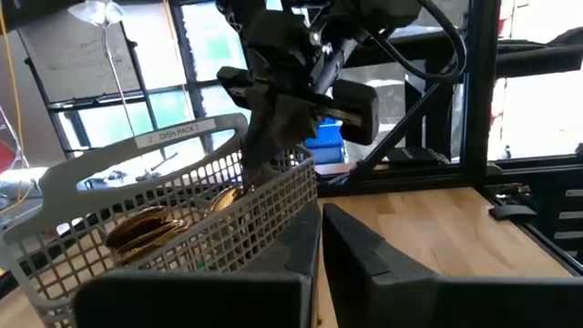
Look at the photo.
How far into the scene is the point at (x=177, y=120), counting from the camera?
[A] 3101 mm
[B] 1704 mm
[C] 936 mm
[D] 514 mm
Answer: A
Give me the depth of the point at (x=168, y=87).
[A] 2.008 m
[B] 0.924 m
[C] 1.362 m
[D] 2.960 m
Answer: D
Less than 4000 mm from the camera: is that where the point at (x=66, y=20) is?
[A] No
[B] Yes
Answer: B
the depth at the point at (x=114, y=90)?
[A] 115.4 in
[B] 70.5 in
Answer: A
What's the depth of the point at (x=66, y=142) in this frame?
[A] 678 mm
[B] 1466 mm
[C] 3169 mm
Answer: C
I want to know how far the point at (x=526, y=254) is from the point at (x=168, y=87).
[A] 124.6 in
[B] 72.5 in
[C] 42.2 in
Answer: A
